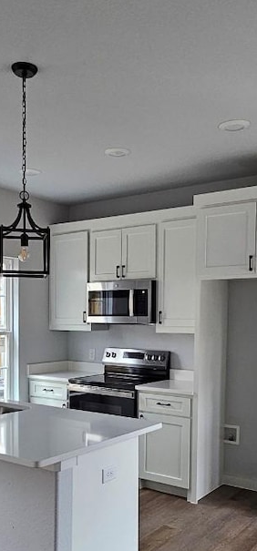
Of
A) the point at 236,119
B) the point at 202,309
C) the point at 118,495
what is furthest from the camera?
the point at 202,309

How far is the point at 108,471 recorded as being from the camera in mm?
2666

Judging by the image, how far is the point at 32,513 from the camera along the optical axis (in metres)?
2.38

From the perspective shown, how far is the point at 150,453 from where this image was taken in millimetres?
4272

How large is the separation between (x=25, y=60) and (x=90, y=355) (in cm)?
351

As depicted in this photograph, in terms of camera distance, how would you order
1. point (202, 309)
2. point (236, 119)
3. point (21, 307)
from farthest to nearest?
point (21, 307) → point (202, 309) → point (236, 119)

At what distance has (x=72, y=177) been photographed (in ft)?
15.1

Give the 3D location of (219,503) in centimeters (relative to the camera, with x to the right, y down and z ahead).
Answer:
(70, 178, 407)

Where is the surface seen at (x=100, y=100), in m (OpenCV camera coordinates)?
(-0.15, -0.91, 2.99)

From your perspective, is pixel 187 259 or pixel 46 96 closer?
pixel 46 96

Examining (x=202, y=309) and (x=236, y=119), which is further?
(x=202, y=309)

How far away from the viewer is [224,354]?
4595 mm

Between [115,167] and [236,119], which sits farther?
[115,167]

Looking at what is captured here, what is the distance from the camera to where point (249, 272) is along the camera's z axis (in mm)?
3966

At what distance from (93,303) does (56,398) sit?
3.11ft

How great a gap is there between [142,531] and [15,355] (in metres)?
2.17

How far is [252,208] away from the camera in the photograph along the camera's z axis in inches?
157

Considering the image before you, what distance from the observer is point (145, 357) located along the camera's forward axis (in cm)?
489

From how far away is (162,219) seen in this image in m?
4.59

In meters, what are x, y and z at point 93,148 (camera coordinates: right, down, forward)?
(-0.25, -0.84, 3.83)

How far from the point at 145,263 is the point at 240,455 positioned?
1815mm

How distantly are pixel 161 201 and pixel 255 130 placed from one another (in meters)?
1.67

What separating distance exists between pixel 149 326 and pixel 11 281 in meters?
1.36
